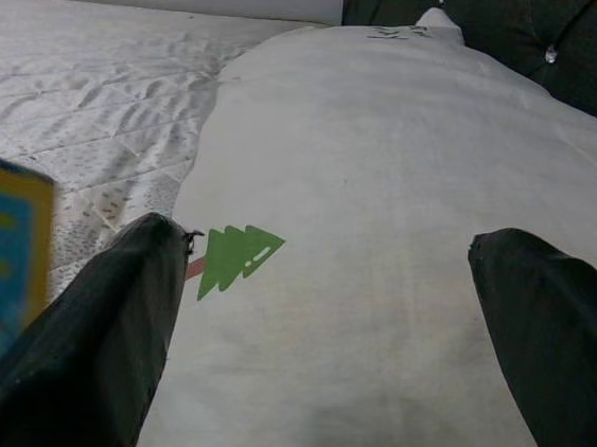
Compare the depth of the spot at pixel (585,87) and the spot at pixel (270,298); which is closer to the camera? Reply in plain English.
The spot at pixel (270,298) is in front.
I'm trying to figure out how much farther back the spot at pixel (247,280) is than the spot at pixel (275,405). Any idea in millimeters? Reply in plain English.
Around 35 mm, I think.
From where the camera is, is the spot at pixel (313,214) the more distant one compared to the spot at pixel (505,5)?
no
The spot at pixel (28,122) is how far from the camera in millimeters? Reply in plain English.
It's roughly 561 mm from the lens.
